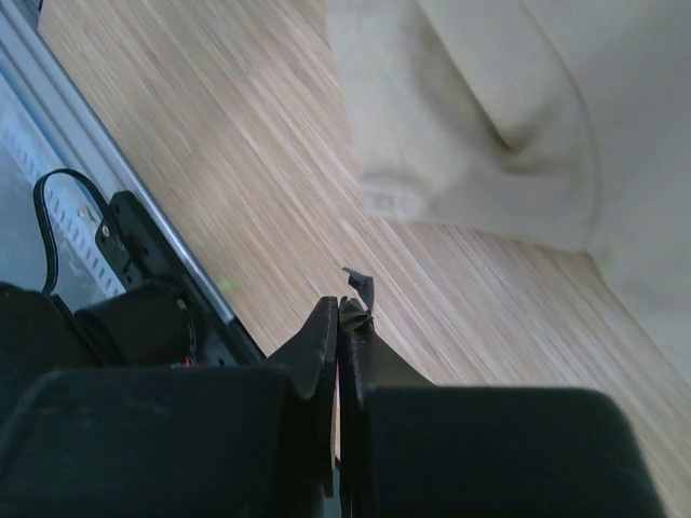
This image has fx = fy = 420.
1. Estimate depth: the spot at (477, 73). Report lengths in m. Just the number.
0.156
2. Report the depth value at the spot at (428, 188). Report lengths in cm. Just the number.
18.9
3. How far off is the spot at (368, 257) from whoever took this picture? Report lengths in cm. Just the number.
22.1
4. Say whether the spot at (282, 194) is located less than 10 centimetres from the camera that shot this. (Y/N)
N
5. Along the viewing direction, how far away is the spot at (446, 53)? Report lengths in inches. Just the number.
6.5
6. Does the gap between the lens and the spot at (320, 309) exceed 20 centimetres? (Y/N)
N
